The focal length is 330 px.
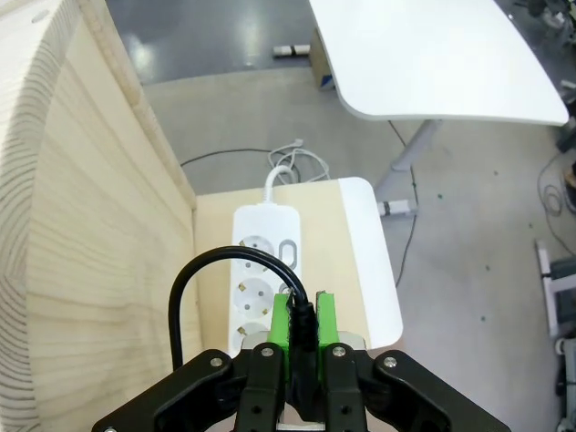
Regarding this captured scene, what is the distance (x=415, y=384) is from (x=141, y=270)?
0.516 ft

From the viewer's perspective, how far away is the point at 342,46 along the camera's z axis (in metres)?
0.540

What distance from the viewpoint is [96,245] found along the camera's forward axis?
0.125m

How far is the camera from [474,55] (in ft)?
1.894

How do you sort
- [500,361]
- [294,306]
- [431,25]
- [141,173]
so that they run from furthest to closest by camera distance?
1. [500,361]
2. [431,25]
3. [141,173]
4. [294,306]

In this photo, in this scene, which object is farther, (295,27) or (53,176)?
(295,27)

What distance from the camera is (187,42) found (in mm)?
1680

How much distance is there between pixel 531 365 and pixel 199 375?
1802 millimetres

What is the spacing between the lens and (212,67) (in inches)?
63.51

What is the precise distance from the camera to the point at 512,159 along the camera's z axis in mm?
1568

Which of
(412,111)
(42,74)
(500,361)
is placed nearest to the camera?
(42,74)

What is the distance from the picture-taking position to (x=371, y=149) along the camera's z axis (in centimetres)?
148.8

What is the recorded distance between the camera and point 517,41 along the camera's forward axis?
0.629 meters

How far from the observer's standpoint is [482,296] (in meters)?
1.299

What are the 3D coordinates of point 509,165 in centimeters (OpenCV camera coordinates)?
(123.9, -29.2, 155.2)

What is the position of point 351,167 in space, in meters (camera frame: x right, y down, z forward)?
(0.283, -0.219, 1.451)

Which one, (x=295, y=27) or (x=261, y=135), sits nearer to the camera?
(x=261, y=135)

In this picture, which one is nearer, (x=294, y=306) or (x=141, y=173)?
(x=294, y=306)

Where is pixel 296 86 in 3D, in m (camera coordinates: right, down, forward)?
(0.043, -0.659, 1.589)

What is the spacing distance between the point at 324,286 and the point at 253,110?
1.331 meters

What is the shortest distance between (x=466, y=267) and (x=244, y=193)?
131.2cm

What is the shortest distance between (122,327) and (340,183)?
295mm

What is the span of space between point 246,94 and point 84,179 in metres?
1.559
